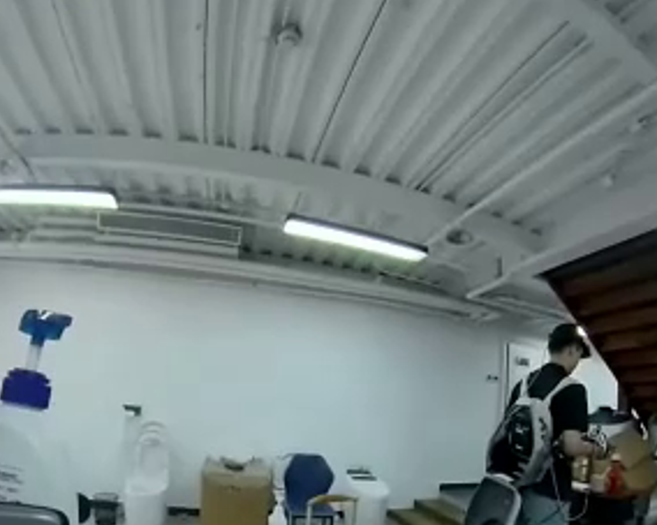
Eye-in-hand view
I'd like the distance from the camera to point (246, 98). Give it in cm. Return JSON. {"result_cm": 199.8}
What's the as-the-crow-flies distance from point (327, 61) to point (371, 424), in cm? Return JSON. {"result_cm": 334.2}
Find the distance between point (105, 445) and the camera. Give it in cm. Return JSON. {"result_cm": 270.7}
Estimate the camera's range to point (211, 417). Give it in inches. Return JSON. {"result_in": 122.6}
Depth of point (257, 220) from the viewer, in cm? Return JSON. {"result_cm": 285.5}
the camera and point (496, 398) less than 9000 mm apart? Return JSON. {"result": true}
